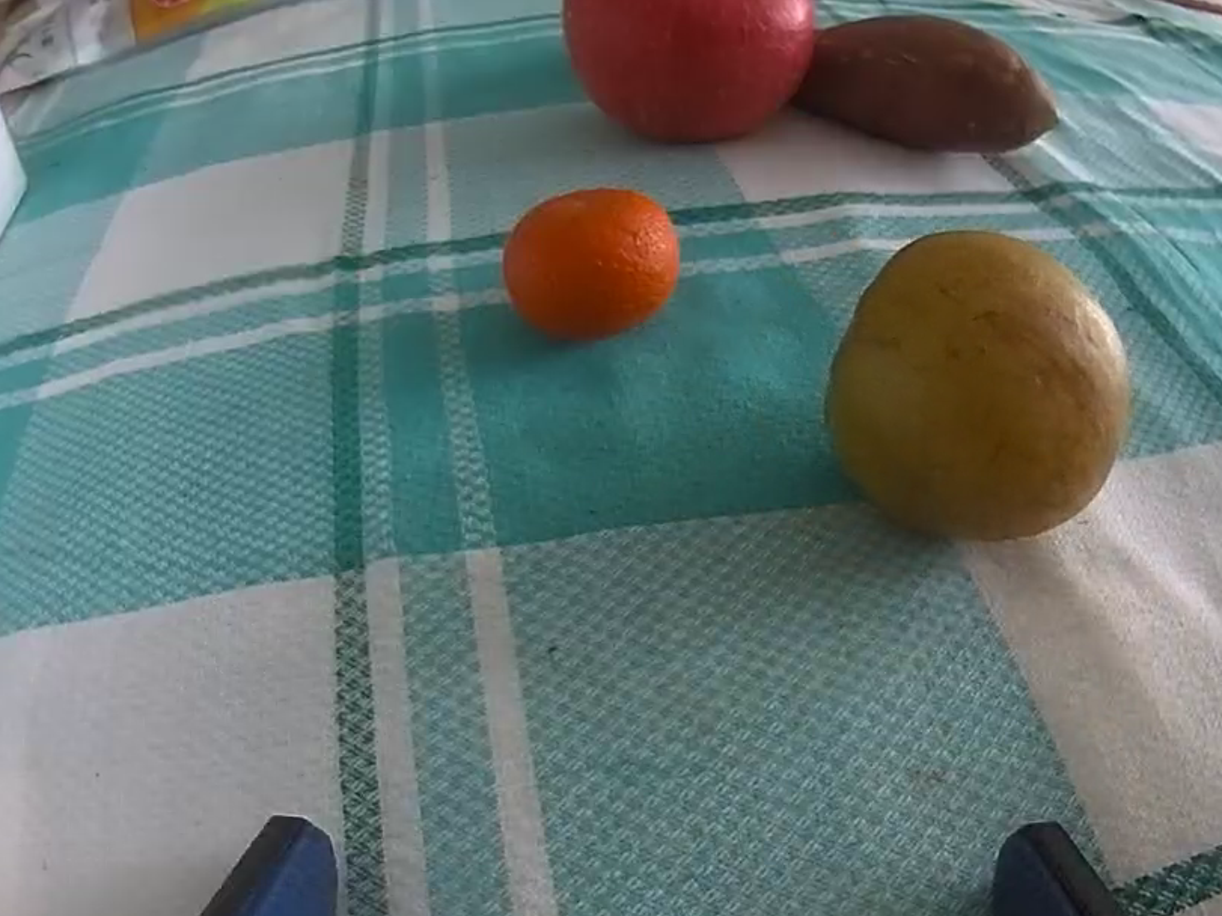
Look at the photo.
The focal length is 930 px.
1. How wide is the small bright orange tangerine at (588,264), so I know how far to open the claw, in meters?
Approx. 0.03 meters
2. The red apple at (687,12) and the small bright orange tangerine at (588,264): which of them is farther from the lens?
The red apple
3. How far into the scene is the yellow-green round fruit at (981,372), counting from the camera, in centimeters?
Approx. 12 centimeters
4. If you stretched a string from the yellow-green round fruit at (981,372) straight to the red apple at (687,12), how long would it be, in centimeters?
Approx. 14 centimeters
